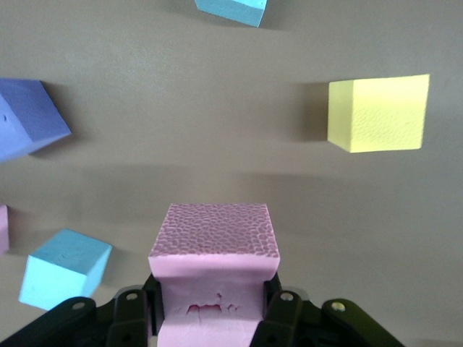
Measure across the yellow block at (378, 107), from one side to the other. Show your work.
Actual size ~ 6.0 cm
Opposite edges: (377, 78), (381, 151)
Size in pixels = sqrt((381 - 377)**2 + (151 - 78)**2) = 73 px
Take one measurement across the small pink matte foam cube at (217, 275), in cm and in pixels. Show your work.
Actual size ~ 5.9 cm
Opposite edges: (153, 275), (273, 275)
Size in pixels = 273 - 153 = 120 px
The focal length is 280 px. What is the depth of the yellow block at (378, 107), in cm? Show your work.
Depth = focal length * actual size / size in pixels = 280 * 6.0 / 73 = 23.0 cm
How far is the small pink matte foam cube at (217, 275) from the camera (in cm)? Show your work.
Depth = focal length * actual size / size in pixels = 280 * 5.9 / 120 = 13.8 cm
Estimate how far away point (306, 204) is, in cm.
32.1
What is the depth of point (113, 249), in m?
0.342
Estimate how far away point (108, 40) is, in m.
0.274
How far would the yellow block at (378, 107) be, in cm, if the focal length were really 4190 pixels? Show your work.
Depth = focal length * actual size / size in pixels = 4190 * 6.0 / 73 = 344.4 cm
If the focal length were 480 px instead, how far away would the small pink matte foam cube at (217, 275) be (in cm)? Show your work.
Depth = focal length * actual size / size in pixels = 480 * 5.9 / 120 = 23.6 cm
